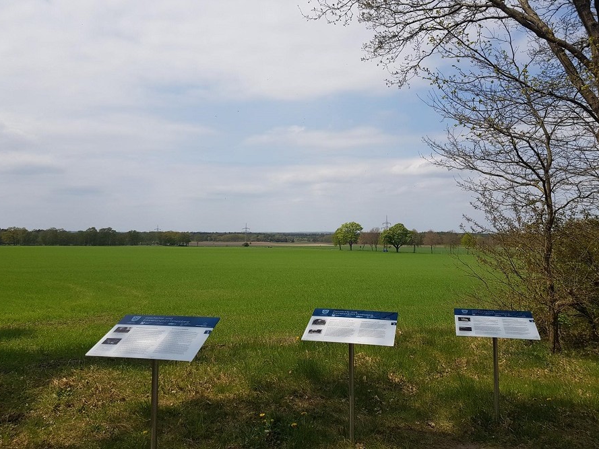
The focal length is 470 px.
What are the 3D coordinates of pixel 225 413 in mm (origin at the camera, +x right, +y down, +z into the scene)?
(-971, 2486, 6225)

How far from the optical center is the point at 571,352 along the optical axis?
8962 millimetres

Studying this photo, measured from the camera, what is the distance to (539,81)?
28.0 ft

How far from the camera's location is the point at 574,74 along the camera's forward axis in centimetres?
864

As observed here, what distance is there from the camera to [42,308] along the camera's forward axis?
2047 cm

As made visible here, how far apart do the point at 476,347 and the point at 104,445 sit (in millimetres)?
7141

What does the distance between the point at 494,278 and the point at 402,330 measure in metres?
2.49

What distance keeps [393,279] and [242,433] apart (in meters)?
34.5

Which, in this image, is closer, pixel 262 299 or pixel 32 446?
pixel 32 446

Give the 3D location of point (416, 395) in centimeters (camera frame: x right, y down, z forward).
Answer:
(173, 252, 694)

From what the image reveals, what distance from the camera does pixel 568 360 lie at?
843 cm

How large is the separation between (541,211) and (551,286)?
1.45 metres

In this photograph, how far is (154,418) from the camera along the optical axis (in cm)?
487

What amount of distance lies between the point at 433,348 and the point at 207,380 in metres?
4.61

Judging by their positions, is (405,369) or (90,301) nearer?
(405,369)

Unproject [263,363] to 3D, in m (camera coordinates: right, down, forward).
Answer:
(-0.62, 2.39, 8.11)

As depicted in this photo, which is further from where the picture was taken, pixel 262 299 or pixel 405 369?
pixel 262 299

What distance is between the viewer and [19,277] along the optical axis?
37.4 m

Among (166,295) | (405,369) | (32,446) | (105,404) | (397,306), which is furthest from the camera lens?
(166,295)

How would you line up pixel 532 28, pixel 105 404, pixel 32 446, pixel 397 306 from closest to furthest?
pixel 32 446
pixel 105 404
pixel 532 28
pixel 397 306

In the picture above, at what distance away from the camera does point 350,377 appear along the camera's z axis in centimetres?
547

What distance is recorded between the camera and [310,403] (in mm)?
6615

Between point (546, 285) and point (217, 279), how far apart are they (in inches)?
1246
